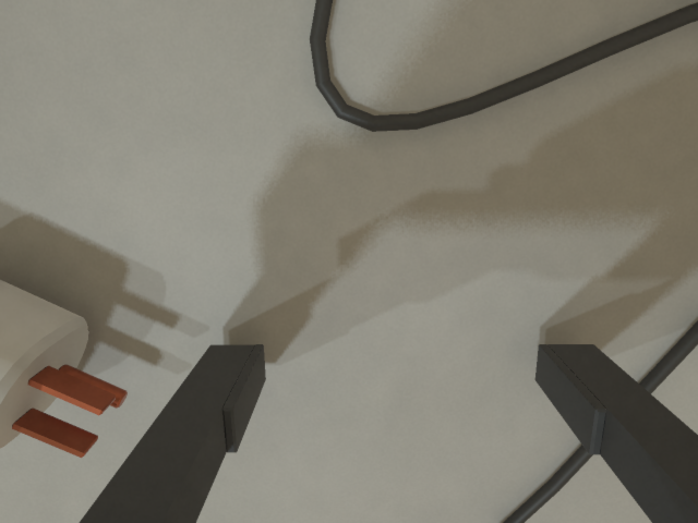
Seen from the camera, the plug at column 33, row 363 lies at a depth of 10 cm.
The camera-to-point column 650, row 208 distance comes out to 11 cm.
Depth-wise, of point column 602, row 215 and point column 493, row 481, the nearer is point column 602, row 215.
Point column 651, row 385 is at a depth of 12 cm.
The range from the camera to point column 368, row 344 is 13 cm.
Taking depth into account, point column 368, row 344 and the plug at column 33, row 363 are 8 cm apart.
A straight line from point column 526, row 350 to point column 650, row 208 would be 5 cm long.
